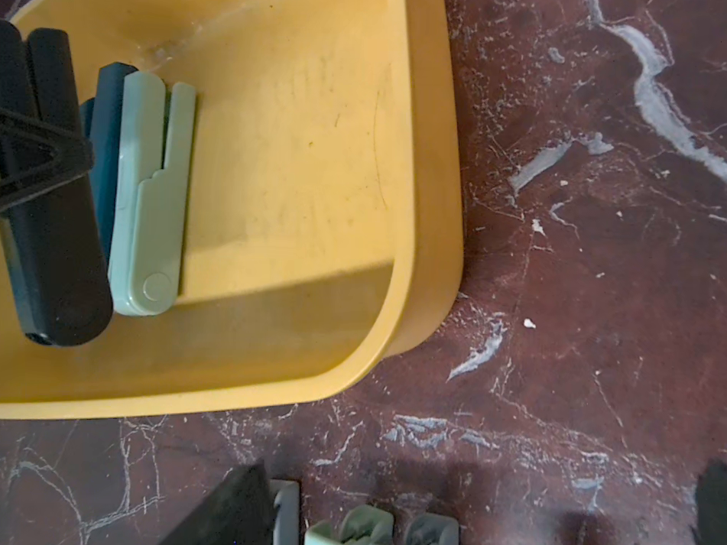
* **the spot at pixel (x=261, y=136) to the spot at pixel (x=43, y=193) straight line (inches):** 5
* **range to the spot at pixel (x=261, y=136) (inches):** 13
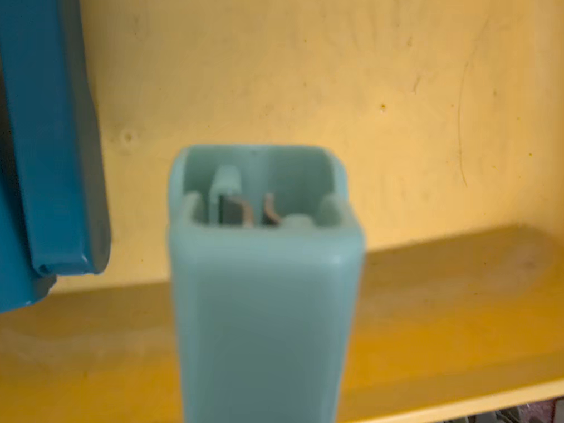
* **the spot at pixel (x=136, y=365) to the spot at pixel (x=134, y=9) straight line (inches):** 7
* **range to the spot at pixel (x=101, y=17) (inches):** 7
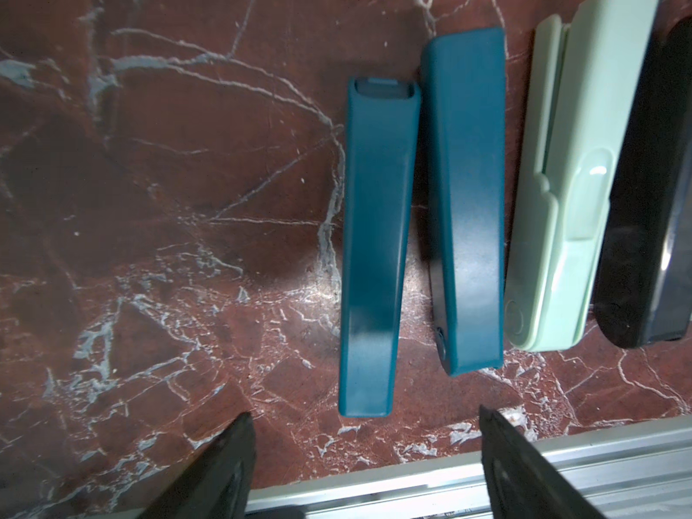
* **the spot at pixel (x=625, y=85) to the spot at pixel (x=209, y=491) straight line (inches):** 7
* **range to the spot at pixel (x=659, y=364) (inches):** 7
